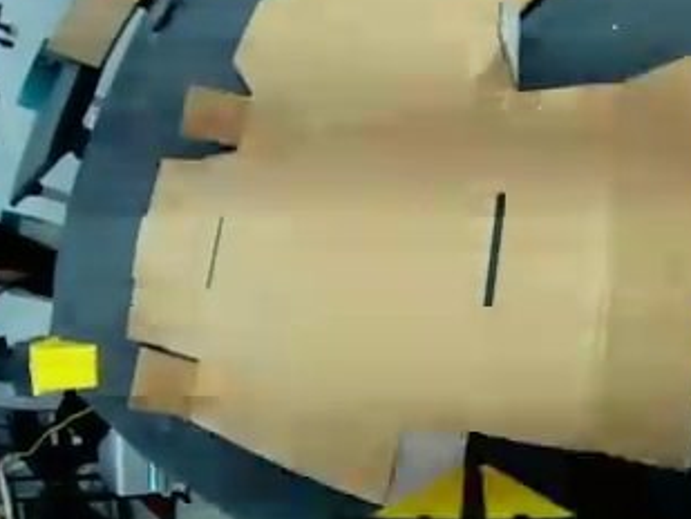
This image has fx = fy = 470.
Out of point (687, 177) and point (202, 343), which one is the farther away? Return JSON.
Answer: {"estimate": "point (202, 343)"}
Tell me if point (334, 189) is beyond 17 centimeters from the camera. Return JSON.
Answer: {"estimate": true}
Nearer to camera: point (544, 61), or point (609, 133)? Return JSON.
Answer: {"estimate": "point (609, 133)"}
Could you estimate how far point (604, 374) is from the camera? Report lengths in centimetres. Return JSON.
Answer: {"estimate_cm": 13.2}
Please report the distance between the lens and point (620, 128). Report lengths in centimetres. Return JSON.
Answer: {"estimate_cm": 14.7}
